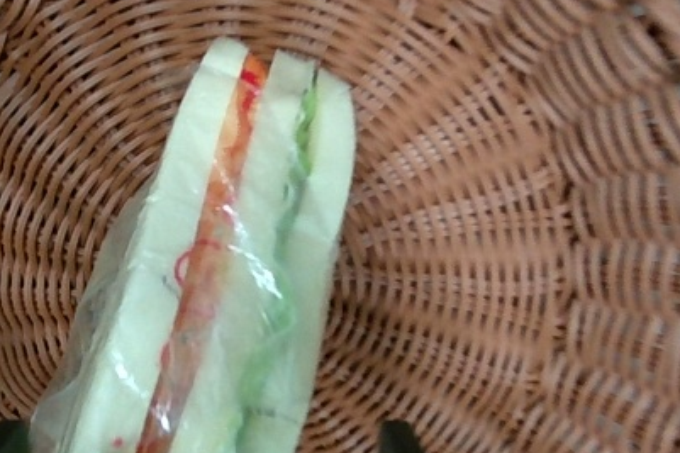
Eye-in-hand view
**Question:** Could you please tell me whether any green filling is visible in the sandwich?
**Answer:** Yes, a green filling is visible between the slices of bread.

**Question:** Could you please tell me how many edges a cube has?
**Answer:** Twelve edges

**Question:** Tool tip moves 3 centimeters along its heading. Still short of the basket at (562, 150) afterwards? Return a boolean.
**Answer:** True

**Question:** If I wanted my jaws lined up with the basket at (562, 150), how far would I slide sideways? No need to be exact.
**Answer:** 11 centimeters right.

**Question:** What's the z-distance of the sandwich at (212, 372) from the camera? No need to be exact.
**Answer:** 14 centimeters.

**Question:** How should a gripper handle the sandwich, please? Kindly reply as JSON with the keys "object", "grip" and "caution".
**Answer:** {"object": "sandwich", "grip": "gentle, with light and even pressure", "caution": "avoid squeezing hard, as it could be crushed and the filling pushed out"}

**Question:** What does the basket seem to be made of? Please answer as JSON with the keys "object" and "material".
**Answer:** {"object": "basket", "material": "woven wicker or a similar woven material"}

